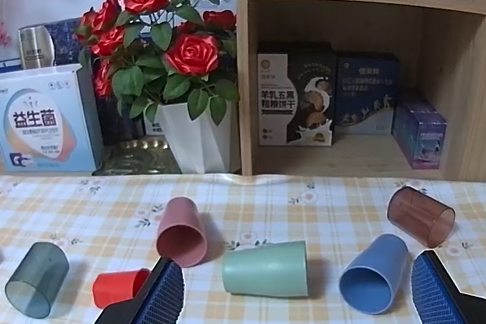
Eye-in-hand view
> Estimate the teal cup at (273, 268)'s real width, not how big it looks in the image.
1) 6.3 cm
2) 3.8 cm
1
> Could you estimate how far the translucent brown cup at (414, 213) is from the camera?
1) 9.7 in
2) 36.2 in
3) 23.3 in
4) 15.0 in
3
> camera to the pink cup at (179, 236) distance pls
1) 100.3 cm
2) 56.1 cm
2
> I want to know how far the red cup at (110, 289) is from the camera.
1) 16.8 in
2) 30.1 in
1
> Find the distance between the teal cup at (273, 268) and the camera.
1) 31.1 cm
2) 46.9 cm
2
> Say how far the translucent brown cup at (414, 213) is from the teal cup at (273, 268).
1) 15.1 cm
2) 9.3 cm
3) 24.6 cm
3
